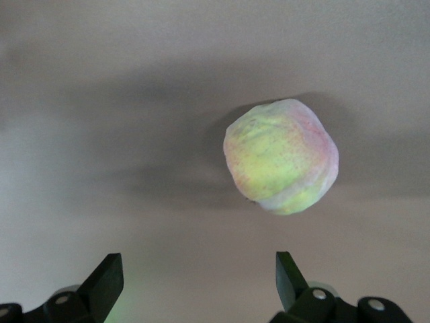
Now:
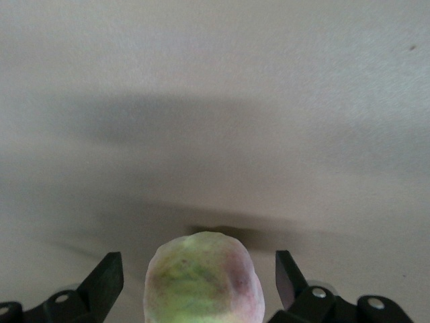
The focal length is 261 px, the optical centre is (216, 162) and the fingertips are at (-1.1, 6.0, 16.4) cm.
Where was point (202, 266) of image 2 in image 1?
[269, 118]
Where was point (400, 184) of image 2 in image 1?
out of view
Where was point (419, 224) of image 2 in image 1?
out of view
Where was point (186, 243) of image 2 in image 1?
[250, 110]
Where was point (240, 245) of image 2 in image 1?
[299, 102]
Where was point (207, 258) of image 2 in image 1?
[272, 112]
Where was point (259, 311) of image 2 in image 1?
[333, 147]
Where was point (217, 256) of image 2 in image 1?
[281, 109]
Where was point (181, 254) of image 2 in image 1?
[249, 118]
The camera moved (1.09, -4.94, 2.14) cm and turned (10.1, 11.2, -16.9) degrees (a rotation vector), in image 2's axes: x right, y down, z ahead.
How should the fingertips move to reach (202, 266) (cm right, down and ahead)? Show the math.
Match in image 1: (269, 118)
Lens distortion: small
Without the rotation = (269, 118) rotated by (-10.1, -11.2, 16.9) degrees = (221, 174)
Shift in y = 174 - 266 = -92 px
Pixels from centre = 174 - 162 = 12 px
Depth = (focal length × move down - pixels from centre × move ahead) / shift = (261 × (-4.94) - 12 × 2.14) / (-92) = (-1289.34 - 25.68) / (-92) = -1315.02 / (-92) = 14.3 cm
Right of the camera = (x - centre x) × depth / focal length = (202 - 216) × 14.3 / 261 = -0.8 cm
Down from the camera = (y - centre y) × depth / focal length = (266 - 162) × 14.3 / 261 = 5.7 cm
From the fingertips = (right, down, depth) - fingertips = (-0.8, 5.7, 14.3) - (-1.1, 6.0, 16.4) = (0.3, -0.3, -2.1) cm
Between the fingers? yes
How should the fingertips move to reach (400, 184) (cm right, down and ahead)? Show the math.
Match in image 1: out of view, so can't triangulate
Depth ≈ 16.4 cm
Right of the camera = (x - centre x) × depth / focal length = (400 - 216) × 16.4 / 261 = 11.6 cm
Down from the camera = (y - centre y) × depth / focal length = (184 - 162) × 16.4 / 261 = 1.4 cm
From the fingertips = (right, down, depth) - fingertips = (11.6, 1.4, 16.4) - (-1.1, 6.0, 16.4) = (12.7, -4.6, 0.0) cm
Between the fingers? no
